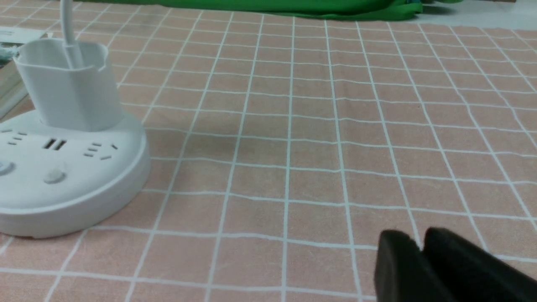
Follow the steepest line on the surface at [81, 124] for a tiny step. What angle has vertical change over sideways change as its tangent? 85 deg
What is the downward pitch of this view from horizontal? 40 deg
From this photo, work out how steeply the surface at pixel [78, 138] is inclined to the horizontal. 1 deg
